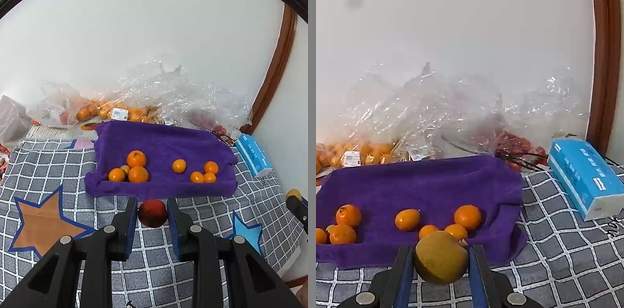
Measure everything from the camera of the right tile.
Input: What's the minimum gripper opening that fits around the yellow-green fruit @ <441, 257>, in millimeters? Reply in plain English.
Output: The yellow-green fruit @ <441, 257> is approximately 27 mm in width.
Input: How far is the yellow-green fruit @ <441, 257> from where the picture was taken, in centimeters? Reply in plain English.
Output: From the lens, the yellow-green fruit @ <441, 257> is about 11.2 cm away.
